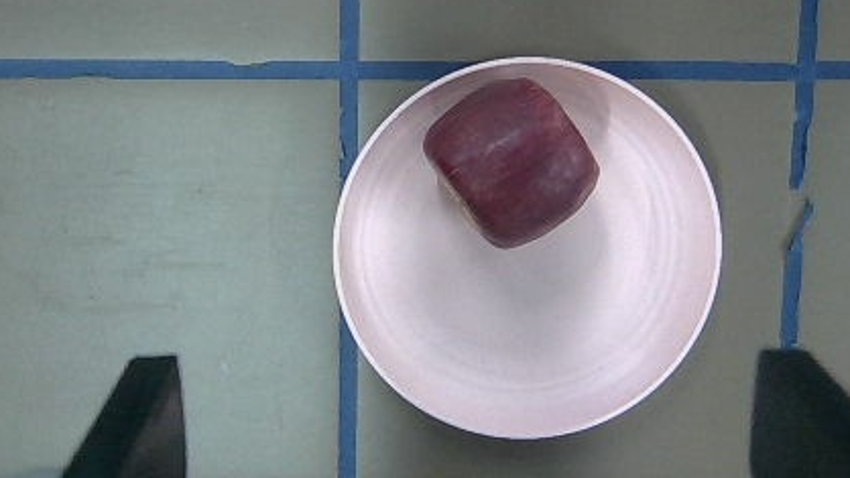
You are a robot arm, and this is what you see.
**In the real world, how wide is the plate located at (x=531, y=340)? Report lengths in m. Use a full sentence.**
The estimated width of the plate located at (x=531, y=340) is 0.197 m.

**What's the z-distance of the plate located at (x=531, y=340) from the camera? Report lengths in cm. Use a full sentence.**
Looking through the camera, the plate located at (x=531, y=340) is about 51.1 cm away.

